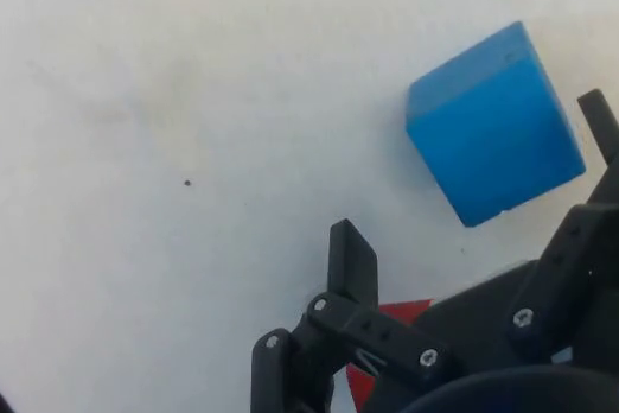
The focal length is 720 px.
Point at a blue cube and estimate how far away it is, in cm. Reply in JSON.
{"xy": [489, 128], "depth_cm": 25.6}
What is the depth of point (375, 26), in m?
0.290
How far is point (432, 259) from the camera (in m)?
0.343
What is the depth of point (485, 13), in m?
0.284
